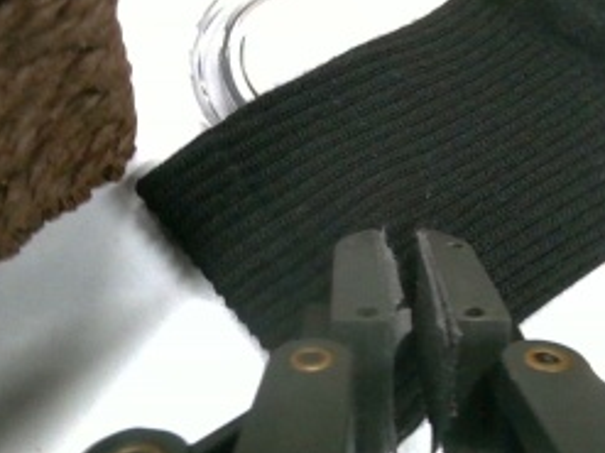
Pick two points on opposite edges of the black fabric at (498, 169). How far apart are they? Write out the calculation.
Real span ≈ 6.6 cm
Opposite edges: (408, 28), (570, 282)
Apparent span = sqrt((570 - 408)^2 + (282 - 28)^2) = 301 px
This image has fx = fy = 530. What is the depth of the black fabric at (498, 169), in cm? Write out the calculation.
Distance from the camera = focal length * real span / apparent span = 530 * 6.6 / 301 = 11.6 cm
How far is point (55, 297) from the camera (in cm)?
9.9
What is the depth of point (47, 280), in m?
0.100
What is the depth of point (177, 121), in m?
0.117
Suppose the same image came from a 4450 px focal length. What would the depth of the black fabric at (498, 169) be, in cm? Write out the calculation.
Distance from the camera = focal length * real span / apparent span = 4450 * 6.6 / 301 = 97.6 cm
